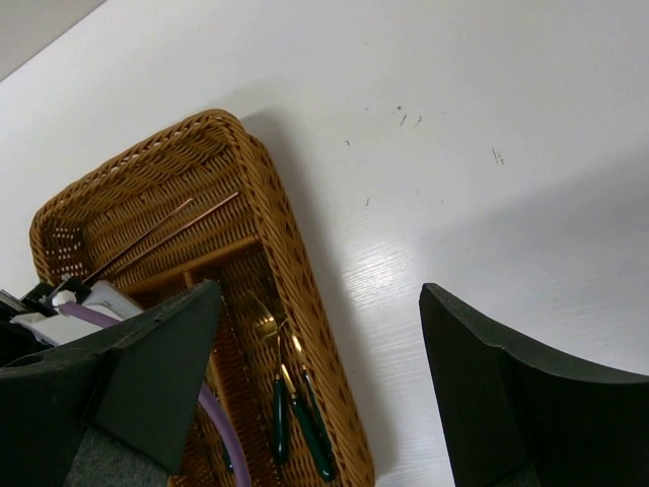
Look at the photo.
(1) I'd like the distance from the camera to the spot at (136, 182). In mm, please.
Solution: The photo places the spot at (136, 182) at a depth of 427 mm.
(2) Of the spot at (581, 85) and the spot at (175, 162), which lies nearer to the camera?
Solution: Between the spot at (581, 85) and the spot at (175, 162), the one closer to the camera is the spot at (581, 85).
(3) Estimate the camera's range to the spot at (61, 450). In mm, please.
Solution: Seen from the camera, the spot at (61, 450) lies at a depth of 66 mm.
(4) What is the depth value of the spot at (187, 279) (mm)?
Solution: The spot at (187, 279) lies at roughly 368 mm from the camera.
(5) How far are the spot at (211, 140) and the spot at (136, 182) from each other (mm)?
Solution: Measured in 3D, the distance from the spot at (211, 140) to the spot at (136, 182) is 106 mm.
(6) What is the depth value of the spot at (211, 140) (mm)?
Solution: The depth at the spot at (211, 140) is 390 mm.
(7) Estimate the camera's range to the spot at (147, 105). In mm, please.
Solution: Seen from the camera, the spot at (147, 105) lies at a depth of 457 mm.
